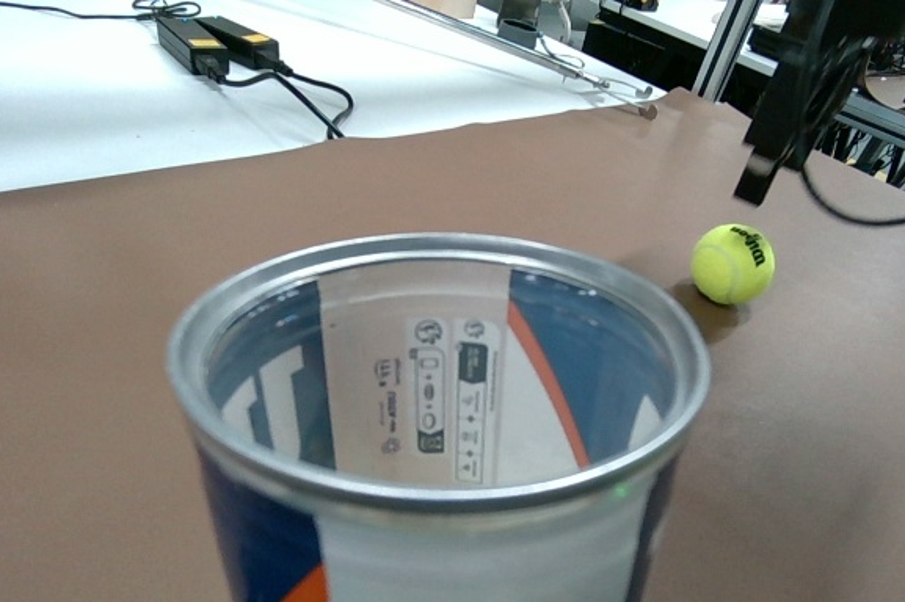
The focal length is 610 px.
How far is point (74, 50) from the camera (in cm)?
66.2
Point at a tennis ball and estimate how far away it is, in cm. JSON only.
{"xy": [731, 257], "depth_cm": 49.5}
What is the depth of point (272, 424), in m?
0.143
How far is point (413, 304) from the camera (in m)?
0.155
